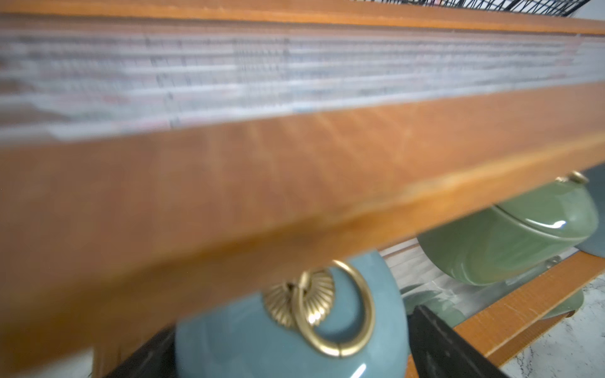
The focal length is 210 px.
measured fingertip distance to the green canister at column 484, row 248 = 123mm
